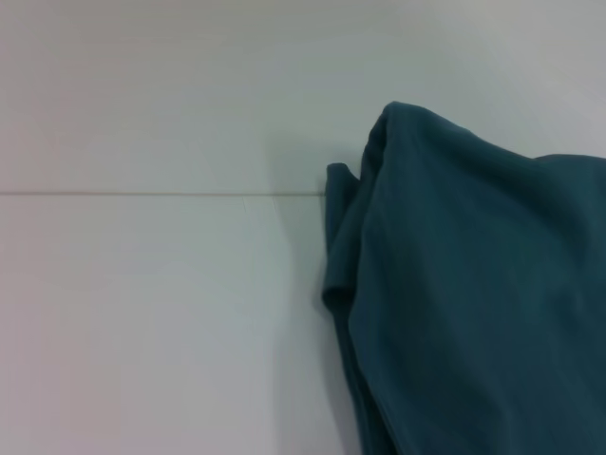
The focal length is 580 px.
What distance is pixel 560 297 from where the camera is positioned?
307 millimetres

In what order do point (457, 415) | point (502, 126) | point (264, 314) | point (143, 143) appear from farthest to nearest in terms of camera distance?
point (502, 126)
point (143, 143)
point (264, 314)
point (457, 415)

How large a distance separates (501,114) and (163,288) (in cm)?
33.2

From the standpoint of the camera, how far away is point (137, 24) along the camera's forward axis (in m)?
0.443

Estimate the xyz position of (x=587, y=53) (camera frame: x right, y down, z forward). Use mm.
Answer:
(305, -187, 631)

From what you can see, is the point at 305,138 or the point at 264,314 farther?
the point at 305,138

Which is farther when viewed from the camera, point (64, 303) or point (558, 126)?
point (558, 126)

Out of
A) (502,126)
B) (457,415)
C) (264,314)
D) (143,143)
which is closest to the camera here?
(457,415)

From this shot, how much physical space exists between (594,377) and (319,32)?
359mm

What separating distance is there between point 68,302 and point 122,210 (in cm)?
6.3

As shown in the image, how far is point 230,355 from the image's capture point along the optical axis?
24.6 cm

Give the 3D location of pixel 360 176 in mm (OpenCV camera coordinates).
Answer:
(36, -32, 363)

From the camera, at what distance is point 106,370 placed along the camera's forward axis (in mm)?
227

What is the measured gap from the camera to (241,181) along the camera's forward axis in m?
0.334

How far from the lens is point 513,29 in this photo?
0.632m

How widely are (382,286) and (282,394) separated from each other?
77mm

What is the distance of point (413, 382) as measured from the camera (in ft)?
0.809

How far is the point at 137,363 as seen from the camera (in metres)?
0.233

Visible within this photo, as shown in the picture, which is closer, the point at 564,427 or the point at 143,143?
the point at 564,427

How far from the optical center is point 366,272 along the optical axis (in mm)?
290

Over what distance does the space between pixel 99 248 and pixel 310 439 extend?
131 mm

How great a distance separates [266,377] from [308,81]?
0.869 feet

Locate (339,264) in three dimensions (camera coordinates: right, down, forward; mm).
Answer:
(19, 19, 295)
